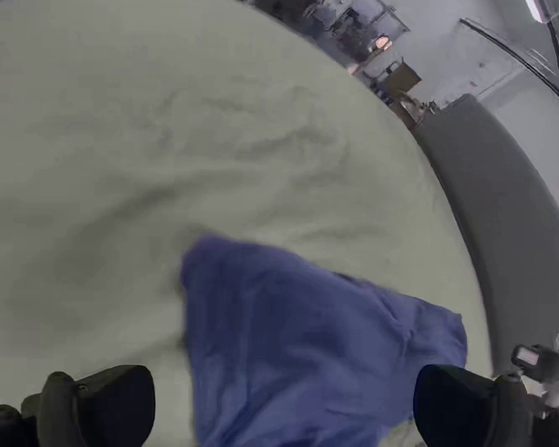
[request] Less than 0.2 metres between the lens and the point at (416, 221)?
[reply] no
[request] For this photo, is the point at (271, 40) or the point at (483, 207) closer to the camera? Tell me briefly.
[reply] The point at (271, 40).
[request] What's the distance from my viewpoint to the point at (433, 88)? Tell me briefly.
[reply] The camera is 5.818 metres from the point at (433, 88).
